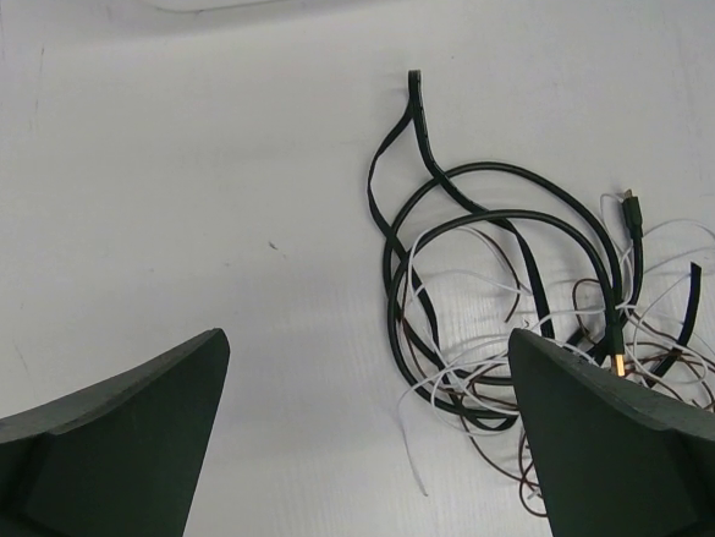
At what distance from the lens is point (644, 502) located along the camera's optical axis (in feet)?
0.241

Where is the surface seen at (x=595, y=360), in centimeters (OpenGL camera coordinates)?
(15.4, -5.9, -30.1)

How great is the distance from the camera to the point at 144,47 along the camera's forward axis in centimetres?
34.7

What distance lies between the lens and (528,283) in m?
0.317

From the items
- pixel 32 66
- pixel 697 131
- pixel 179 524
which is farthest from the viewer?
pixel 32 66

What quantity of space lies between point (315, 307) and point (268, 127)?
0.422 feet

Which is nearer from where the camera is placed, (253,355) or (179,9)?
(253,355)

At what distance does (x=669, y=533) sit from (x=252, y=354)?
0.277m

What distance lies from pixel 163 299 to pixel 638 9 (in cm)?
38.9

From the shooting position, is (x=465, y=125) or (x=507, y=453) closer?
(x=507, y=453)

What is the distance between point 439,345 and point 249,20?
0.263 metres

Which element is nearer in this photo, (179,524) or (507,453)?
(179,524)

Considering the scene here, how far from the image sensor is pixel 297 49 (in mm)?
342

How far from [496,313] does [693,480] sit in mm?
257

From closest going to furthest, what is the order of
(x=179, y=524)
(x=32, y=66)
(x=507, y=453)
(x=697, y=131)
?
1. (x=179, y=524)
2. (x=507, y=453)
3. (x=697, y=131)
4. (x=32, y=66)

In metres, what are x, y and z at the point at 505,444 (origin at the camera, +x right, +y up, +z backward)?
(0.097, -0.115, -0.305)

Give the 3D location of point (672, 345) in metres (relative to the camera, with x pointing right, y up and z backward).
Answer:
(0.206, -0.050, -0.302)

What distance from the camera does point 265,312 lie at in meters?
0.321

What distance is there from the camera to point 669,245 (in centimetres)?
31.7

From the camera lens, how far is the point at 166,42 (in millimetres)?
347

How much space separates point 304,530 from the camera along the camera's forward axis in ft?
0.997

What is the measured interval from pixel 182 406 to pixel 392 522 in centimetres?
23.7

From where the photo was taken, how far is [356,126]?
13.16 inches
